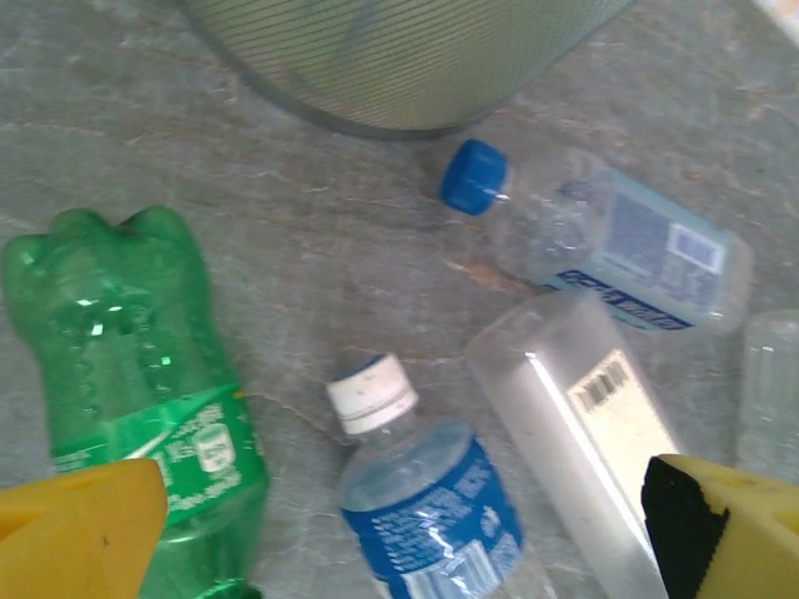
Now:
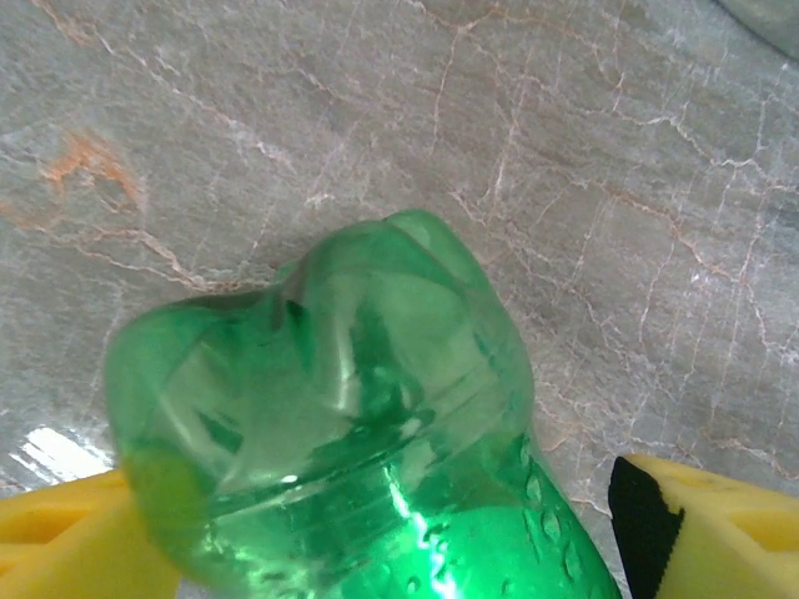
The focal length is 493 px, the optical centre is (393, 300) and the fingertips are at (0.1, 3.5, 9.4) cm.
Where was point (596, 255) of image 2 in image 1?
[237, 252]
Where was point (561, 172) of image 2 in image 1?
[206, 210]
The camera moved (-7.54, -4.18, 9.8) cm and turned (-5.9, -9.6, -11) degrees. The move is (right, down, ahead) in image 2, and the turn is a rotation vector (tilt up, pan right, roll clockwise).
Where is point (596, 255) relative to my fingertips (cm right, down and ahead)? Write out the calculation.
Match in image 1: (237, 252)
Lens distortion: small
Corrected for the turn = (237, 252) rotated by (5.9, 9.6, 11) degrees = (338, 182)
Shift in x = 338 − 596 = -258 px
Pixels from centre = 338 − 393 = -55 px
Depth = (focal length × move right − pixels from centre × move ahead) ÷ shift = (493 × (-7.54) − (-55) × 9.8) ÷ (-258) = (-3717.22 − (-539)) ÷ (-258) = -3178.22 ÷ (-258) = 12.3 cm
Right of the camera = (x − centre x) × depth ÷ focal length = (596 − 393) × 12.3 ÷ 493 = 5.1 cm
Down from the camera = (y − centre y) × depth ÷ focal length = (255 − 300) × 12.3 ÷ 493 = -1.1 cm
From the fingertips = (right, down, depth) − fingertips = (5.1, -1.1, 12.3) − (0.1, 3.5, 9.4) = (5.0, -4.6, 2.9) cm
Between the fingers? no
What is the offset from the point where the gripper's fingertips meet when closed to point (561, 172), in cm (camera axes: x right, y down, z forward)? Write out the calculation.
Match in image 1: (206, 210)
Lens distortion: small
Corrected for the turn = (206, 210) rotated by (5.9, 9.6, 11) degrees = (316, 136)
Shift in x = 316 − 561 = -245 px
Pixels from centre = 316 − 393 = -77 px
Depth = (focal length × move right − pixels from centre × move ahead) ÷ shift = (493 × (-7.54) − (-77) × 9.8) ÷ (-245) = (-3717.22 − (-754.6)) ÷ (-245) = -2962.62 ÷ (-245) = 12.1 cm
Right of the camera = (x − centre x) × depth ÷ focal length = (561 − 393) × 12.1 ÷ 493 = 4.1 cm
Down from the camera = (y − centre y) × depth ÷ focal length = (172 − 300) × 12.1 ÷ 493 = -3.1 cm
From the fingertips = (right, down, depth) − fingertips = (4.1, -3.1, 12.1) − (0.1, 3.5, 9.4) = (4.0, -6.6, 2.7) cm
Between the fingers? no
